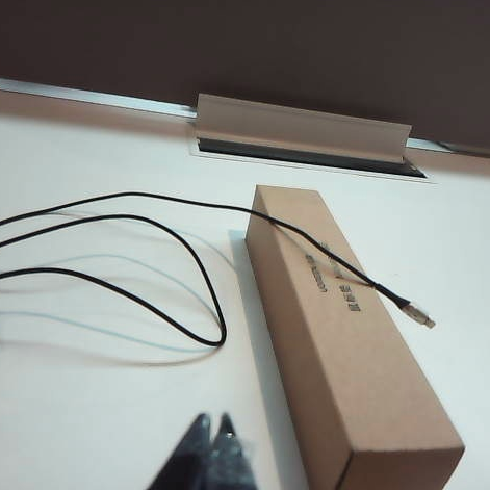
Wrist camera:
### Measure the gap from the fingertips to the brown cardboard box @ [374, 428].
about 17.8 cm

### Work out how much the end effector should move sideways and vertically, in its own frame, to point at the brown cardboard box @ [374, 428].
right by 6.8 cm / down by 12.6 cm

